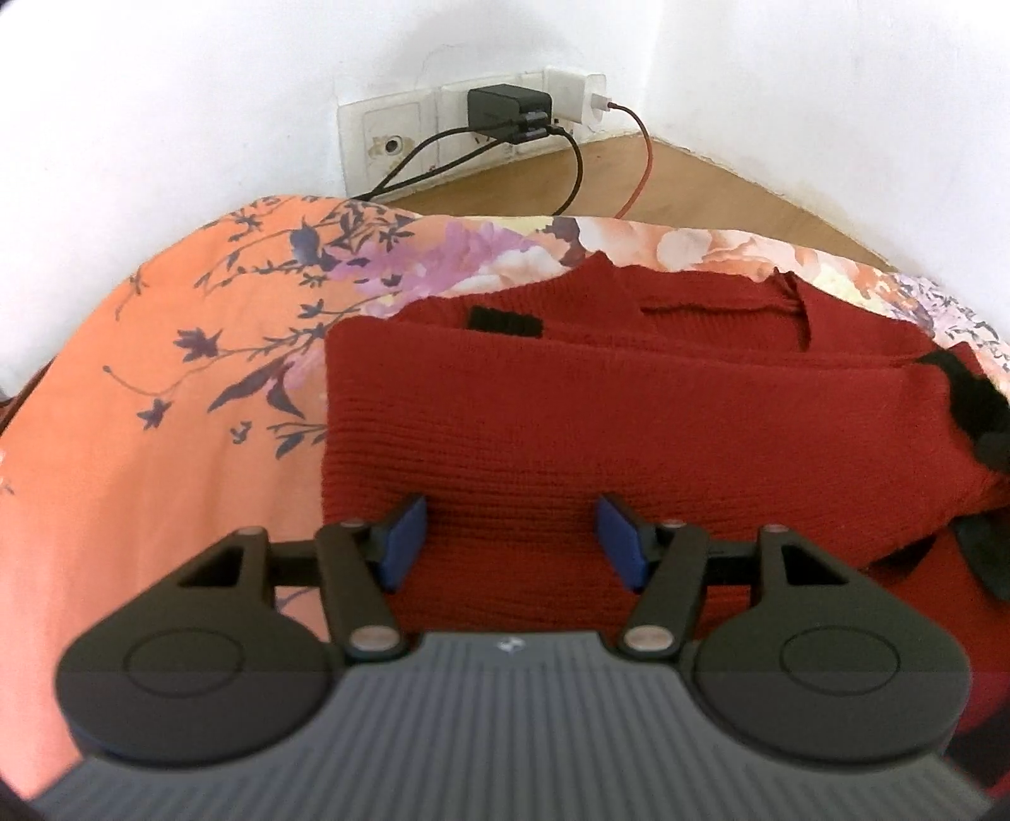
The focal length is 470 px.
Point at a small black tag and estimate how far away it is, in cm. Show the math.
Position in the image: (481, 317)
Edge pixels: (469, 316), (542, 328)
Apparent size = √((542 - 469)² + (328 - 316)²) = 74 px
Actual size ≈ 3.7 cm
Depth = focal length × actual size / apparent size = 470 × 3.7 / 74 = 23.5 cm
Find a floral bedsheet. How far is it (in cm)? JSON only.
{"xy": [173, 425], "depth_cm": 19.6}
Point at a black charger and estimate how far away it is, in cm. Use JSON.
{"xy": [503, 112], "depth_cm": 32.7}
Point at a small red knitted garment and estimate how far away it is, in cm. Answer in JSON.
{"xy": [731, 406], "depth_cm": 17.6}
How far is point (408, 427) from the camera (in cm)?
16.7
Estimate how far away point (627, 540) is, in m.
0.11
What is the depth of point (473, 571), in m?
0.14
